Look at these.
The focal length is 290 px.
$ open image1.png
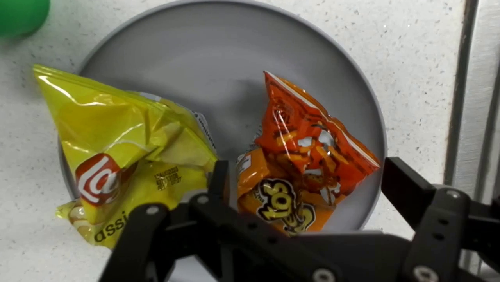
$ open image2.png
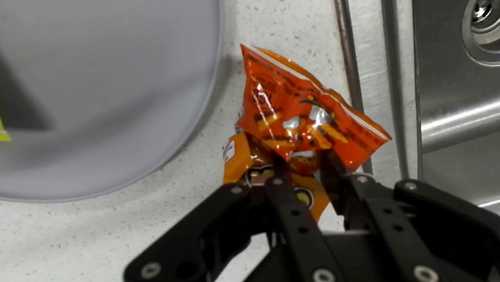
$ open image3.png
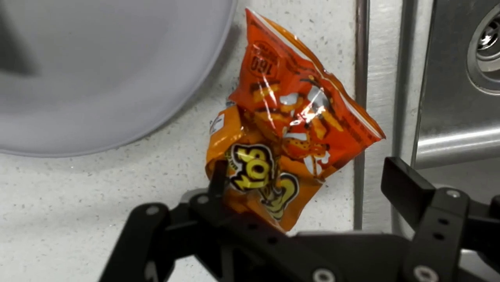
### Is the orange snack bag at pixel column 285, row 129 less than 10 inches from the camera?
Yep.

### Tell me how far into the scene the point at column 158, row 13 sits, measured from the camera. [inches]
6.6 inches.

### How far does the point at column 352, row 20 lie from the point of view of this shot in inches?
7.0 inches.

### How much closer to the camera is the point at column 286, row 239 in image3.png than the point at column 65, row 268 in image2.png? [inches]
7.4 inches.

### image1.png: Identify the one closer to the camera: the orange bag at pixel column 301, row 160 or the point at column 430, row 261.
The point at column 430, row 261.

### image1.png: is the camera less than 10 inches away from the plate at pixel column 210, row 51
Yep.

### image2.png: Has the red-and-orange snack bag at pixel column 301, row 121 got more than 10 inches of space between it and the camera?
Nope.

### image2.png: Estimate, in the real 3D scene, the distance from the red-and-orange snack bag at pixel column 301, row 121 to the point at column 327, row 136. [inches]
0.7 inches.

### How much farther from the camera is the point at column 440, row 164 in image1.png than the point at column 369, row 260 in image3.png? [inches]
6.6 inches.

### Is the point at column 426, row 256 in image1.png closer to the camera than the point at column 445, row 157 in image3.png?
Yep.

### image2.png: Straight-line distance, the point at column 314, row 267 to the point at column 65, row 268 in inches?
11.5 inches.

